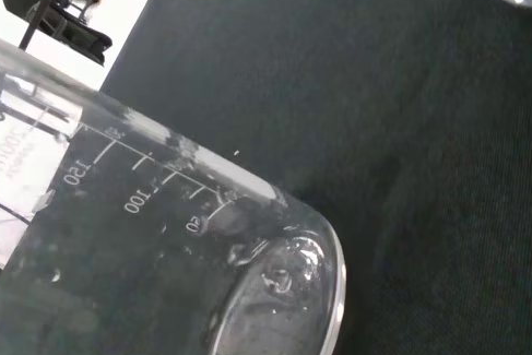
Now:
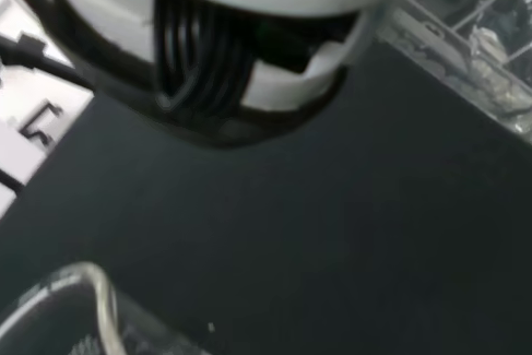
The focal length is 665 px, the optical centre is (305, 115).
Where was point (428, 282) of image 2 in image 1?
[451, 11]
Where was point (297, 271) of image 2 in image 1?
[313, 63]
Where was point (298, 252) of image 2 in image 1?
[314, 45]
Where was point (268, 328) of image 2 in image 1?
[283, 128]
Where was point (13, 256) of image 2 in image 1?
hidden
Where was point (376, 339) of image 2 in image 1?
[392, 94]
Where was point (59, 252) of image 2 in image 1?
hidden
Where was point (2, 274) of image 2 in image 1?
hidden
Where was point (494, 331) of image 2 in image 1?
[531, 28]
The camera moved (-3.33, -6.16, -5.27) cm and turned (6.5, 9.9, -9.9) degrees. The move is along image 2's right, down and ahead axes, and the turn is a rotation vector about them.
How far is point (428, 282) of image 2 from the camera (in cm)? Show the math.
In image 1: (451, 11)
Lens distortion: small
Without the rotation = (451, 11) rotated by (-6.5, -9.9, 9.9) degrees = (342, 105)
Disparity in y = 105 − 282 = -177 px
Pixels from centre = 105 − 115 = -10 px
Depth = (focal length × move down − pixels from centre × move ahead) / disparity = (665 × (-6.16) − (-10) × (-5.27)) / (-177) = (-4096.4 − 52.7) / (-177) = -4149.1 / (-177) = 23.4 cm
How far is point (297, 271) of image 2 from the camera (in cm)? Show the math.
In image 1: (313, 63)
Lens distortion: small
Without the rotation = (313, 63) rotated by (-6.5, -9.9, 9.9) degrees = (200, 130)
Disparity in y = 130 − 271 = -141 px
Pixels from centre = 130 − 115 = 15 px
Depth = (focal length × move down − pixels from centre × move ahead) / disparity = (665 × (-6.16) − 15 × (-5.27)) / (-141) = (-4096.4 − (-79.05)) / (-141) = -4017.35 / (-141) = 28.5 cm
